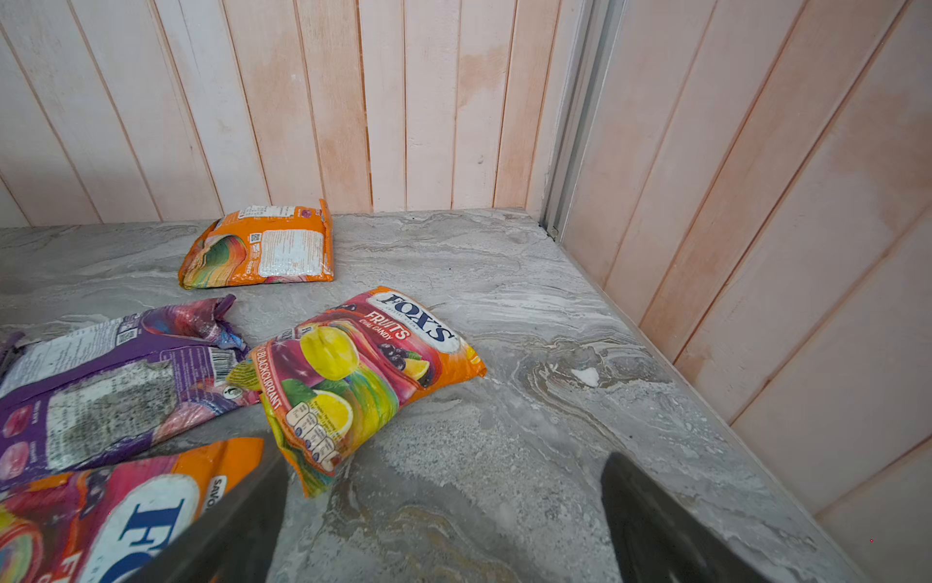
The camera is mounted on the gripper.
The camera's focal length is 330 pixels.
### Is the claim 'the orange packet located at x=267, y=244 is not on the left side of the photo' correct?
no

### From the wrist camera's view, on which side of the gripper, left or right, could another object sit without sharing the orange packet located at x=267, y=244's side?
right

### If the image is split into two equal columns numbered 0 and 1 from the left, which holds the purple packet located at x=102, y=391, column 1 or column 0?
column 0

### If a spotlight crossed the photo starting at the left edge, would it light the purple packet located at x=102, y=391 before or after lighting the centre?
before

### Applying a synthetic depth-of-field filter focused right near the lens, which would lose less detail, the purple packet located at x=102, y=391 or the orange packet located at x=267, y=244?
the purple packet

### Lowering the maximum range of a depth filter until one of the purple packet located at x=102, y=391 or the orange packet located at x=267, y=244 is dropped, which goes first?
the orange packet

